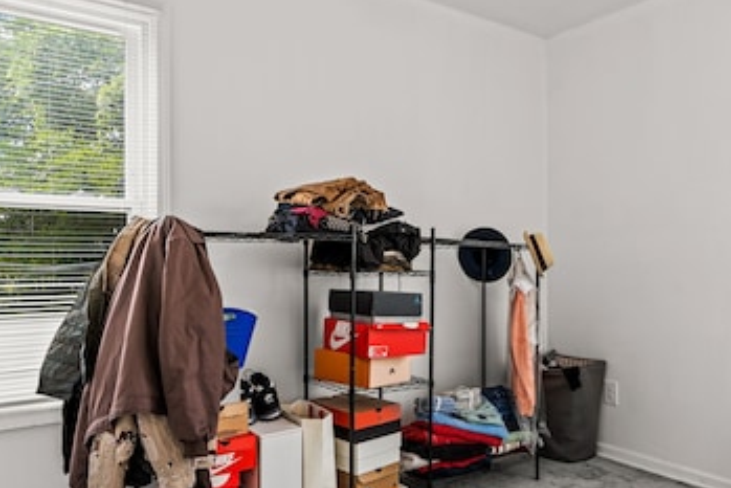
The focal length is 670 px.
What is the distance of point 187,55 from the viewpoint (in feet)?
9.81

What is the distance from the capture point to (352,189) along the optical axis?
2.93 m

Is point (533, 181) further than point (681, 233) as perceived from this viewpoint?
Yes

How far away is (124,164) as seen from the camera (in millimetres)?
2880

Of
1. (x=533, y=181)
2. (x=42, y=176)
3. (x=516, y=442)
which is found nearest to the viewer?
(x=42, y=176)

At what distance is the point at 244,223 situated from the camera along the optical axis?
10.1ft

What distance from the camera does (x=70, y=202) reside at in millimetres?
2750

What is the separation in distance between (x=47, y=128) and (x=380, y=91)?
61.8 inches

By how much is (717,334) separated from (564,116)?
63.5 inches

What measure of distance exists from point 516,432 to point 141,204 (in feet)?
6.97

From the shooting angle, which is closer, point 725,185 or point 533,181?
point 725,185

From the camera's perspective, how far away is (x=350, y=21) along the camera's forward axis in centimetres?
345

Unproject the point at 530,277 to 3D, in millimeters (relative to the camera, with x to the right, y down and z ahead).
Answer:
(911, 184, 3546)

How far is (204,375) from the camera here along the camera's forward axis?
6.84ft

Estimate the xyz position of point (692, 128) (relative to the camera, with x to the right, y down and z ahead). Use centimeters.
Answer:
(170, -60, 331)

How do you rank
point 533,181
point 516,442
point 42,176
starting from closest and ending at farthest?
1. point 42,176
2. point 516,442
3. point 533,181

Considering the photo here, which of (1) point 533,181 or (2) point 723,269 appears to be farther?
(1) point 533,181

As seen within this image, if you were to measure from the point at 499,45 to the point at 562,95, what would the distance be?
19.7 inches

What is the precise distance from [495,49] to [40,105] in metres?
2.47

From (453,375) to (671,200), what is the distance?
1543 millimetres

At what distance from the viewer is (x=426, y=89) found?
3703 millimetres

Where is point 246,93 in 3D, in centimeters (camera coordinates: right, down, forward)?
(-52, -68, 313)

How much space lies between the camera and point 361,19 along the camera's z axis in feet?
11.4
